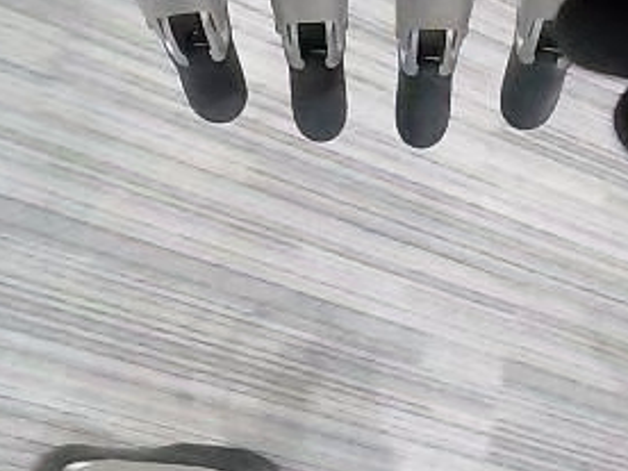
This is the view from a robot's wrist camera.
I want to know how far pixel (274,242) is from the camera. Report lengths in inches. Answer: 21 in.
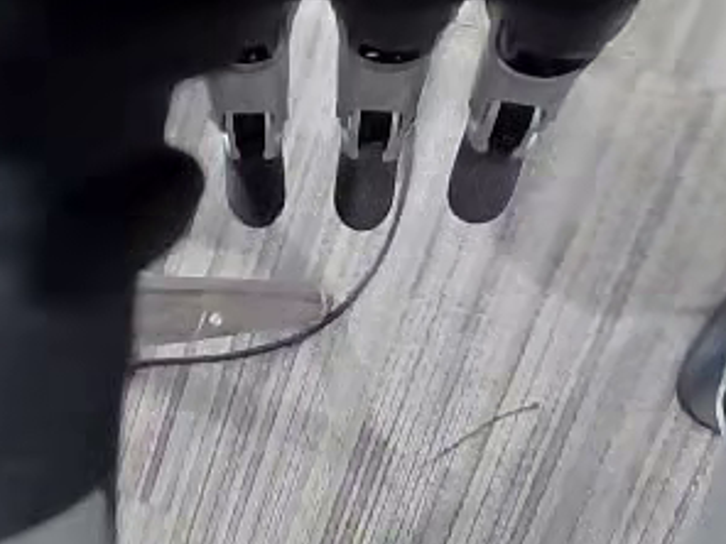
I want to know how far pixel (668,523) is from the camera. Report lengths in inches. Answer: 22 in.
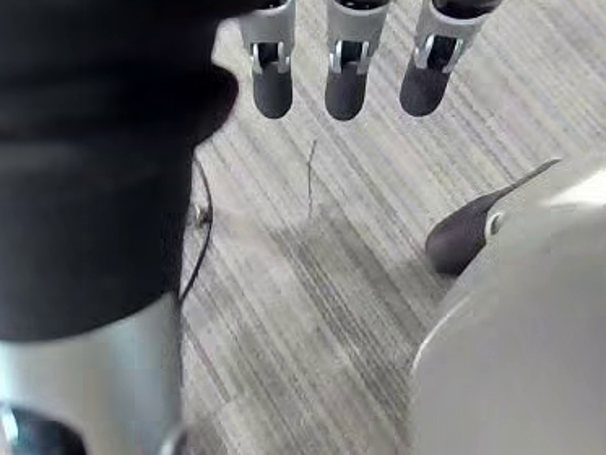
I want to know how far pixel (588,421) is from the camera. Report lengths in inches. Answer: 5 in.
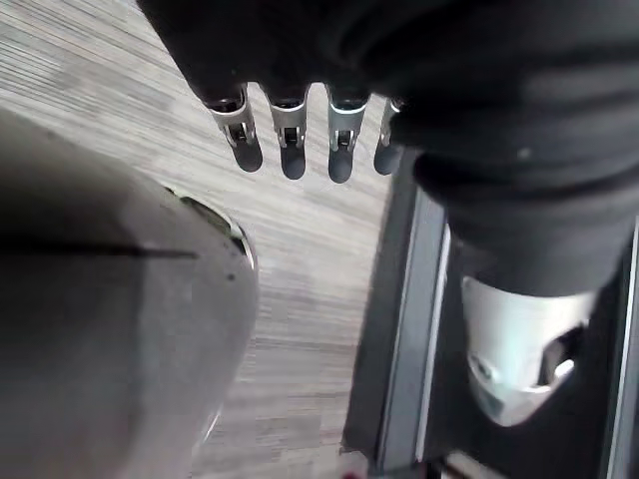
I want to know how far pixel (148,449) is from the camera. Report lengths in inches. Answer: 4 in.
